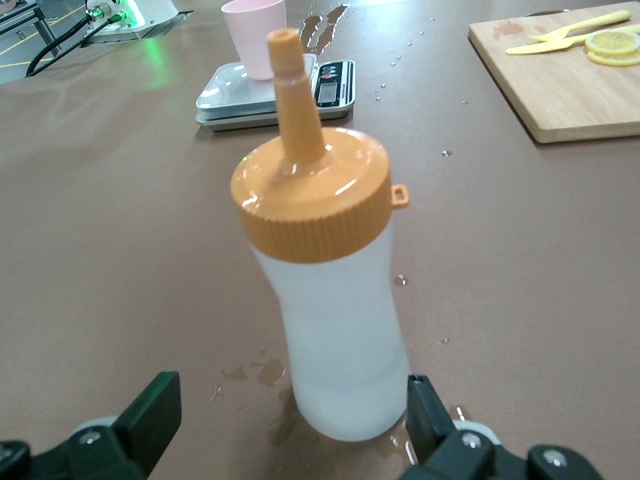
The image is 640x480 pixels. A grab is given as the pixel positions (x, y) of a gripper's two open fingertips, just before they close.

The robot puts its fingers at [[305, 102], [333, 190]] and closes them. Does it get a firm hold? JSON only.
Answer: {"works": true}

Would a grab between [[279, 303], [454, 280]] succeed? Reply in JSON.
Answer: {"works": false, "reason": "slips"}

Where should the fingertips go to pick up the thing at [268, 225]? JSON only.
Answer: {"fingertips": [[223, 141], [388, 116]]}

